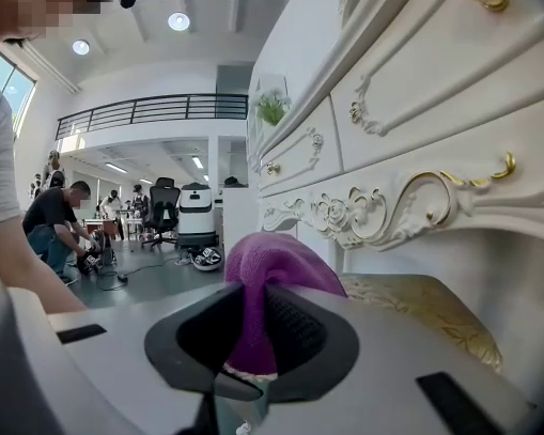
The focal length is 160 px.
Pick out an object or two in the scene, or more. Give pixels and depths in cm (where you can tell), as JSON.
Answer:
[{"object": "person", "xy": [52, 221]}, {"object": "office chair", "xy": [164, 203], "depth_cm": 220.2}, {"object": "railing", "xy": [151, 109], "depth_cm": 275.0}]

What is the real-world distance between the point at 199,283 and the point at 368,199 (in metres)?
1.352

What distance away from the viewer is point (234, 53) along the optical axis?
3.083 m

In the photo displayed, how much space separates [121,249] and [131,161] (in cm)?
343.9

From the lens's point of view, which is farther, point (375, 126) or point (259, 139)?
point (259, 139)

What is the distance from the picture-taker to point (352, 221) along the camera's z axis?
171mm

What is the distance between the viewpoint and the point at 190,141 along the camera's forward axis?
3.271 m

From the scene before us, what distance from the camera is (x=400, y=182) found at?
0.112 metres

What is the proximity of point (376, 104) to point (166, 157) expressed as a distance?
5.154 m

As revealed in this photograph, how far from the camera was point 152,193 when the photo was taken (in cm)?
206.7

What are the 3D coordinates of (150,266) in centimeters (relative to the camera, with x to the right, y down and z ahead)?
(-130.1, 56.6, 144.1)

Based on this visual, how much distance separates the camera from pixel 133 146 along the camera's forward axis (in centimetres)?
294.3

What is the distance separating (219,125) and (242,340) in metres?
3.989

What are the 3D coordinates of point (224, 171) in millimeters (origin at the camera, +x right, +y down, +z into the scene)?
(-1316, -1291, 4274)

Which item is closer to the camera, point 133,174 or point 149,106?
point 149,106

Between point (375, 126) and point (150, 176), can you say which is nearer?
point (375, 126)

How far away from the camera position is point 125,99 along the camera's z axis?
249.8cm

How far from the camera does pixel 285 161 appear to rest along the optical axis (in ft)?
1.115
